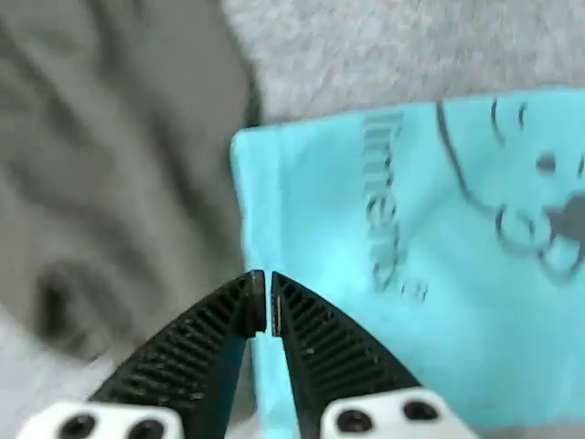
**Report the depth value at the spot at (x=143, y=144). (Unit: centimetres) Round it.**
19 centimetres

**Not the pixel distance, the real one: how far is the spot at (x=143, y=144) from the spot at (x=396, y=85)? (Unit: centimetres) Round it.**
12 centimetres

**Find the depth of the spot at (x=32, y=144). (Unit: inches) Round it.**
8 inches

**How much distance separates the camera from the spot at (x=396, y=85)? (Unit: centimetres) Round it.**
19 centimetres

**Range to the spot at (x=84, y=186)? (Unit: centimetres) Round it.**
20 centimetres

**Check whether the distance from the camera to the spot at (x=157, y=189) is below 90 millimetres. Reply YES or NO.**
NO

